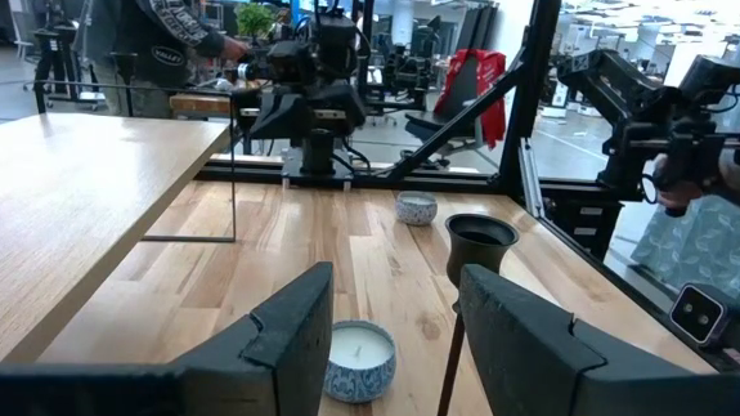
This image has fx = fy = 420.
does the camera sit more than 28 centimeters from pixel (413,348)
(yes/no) Yes.
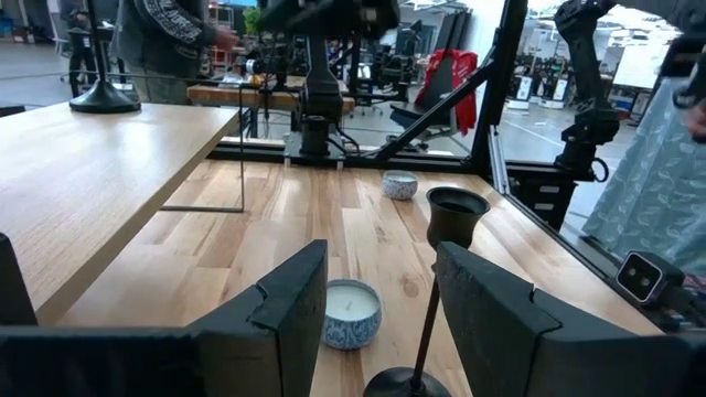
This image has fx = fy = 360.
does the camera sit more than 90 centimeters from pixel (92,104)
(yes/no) No.
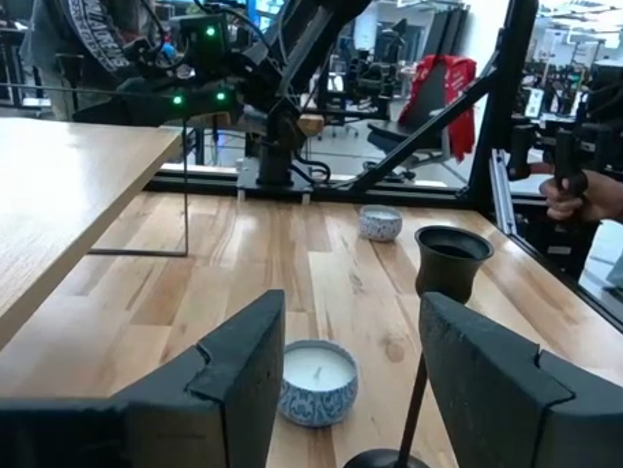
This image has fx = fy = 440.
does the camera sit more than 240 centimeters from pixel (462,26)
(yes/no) Yes.
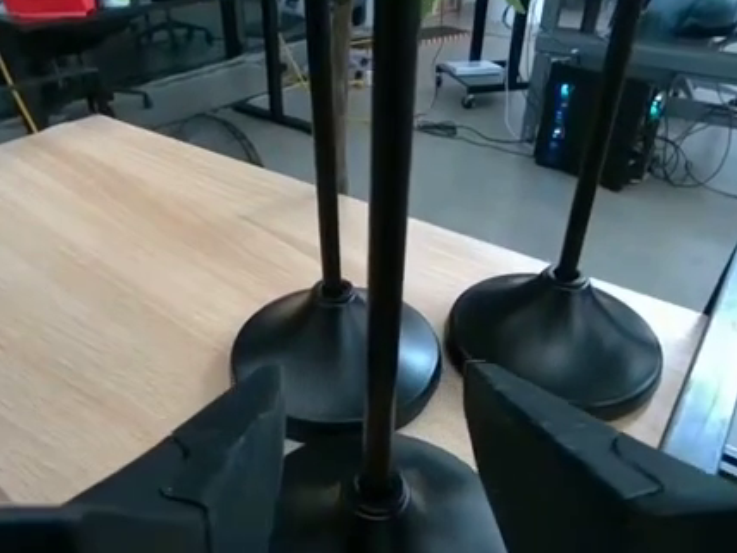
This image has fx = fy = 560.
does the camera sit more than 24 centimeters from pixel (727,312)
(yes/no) No.
